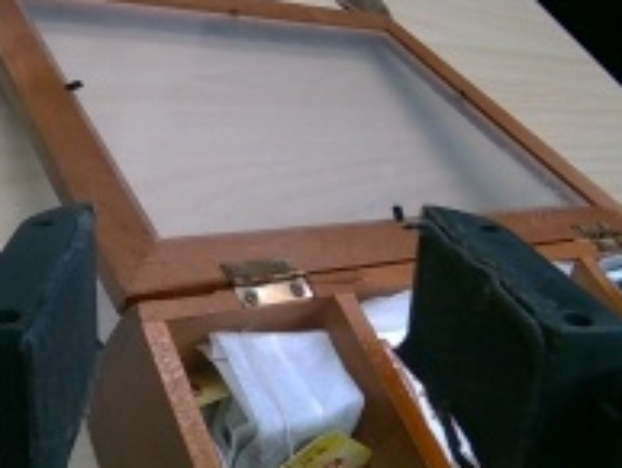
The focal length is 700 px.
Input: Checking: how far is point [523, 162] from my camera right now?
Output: roughly 35.8 cm
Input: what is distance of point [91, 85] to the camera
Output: roughly 25.9 cm
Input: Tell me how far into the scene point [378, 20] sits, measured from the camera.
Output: roughly 42.0 cm
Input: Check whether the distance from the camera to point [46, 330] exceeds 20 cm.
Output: no
